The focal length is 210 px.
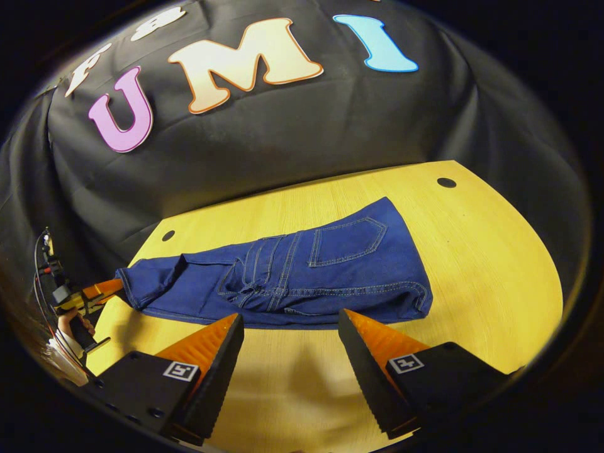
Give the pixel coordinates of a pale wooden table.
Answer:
(487, 264)

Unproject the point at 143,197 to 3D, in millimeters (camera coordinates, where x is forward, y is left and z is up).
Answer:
(565, 578, 129)

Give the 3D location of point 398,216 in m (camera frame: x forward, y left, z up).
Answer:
(0.314, -0.164, 0.021)

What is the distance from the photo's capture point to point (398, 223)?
0.979 ft

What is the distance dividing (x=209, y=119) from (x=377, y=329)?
59.5cm

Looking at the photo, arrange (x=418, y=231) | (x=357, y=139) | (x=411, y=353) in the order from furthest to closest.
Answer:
(x=357, y=139), (x=418, y=231), (x=411, y=353)

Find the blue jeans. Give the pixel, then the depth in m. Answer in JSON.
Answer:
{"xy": [299, 277], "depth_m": 0.283}

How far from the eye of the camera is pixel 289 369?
205mm

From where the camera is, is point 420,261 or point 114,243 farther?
point 114,243

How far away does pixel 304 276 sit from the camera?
0.282 m

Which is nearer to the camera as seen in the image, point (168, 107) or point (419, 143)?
point (168, 107)

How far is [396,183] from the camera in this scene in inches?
19.94

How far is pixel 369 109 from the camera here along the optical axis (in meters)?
0.449

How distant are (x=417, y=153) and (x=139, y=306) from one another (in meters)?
0.925

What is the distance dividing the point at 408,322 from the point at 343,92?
58.7cm

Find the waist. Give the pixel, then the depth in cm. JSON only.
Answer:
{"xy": [409, 296], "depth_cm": 20.5}

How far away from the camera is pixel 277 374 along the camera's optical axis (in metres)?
0.201

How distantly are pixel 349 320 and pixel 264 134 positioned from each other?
0.529 metres

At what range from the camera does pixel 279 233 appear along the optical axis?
460 millimetres

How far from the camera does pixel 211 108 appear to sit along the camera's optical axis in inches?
16.04
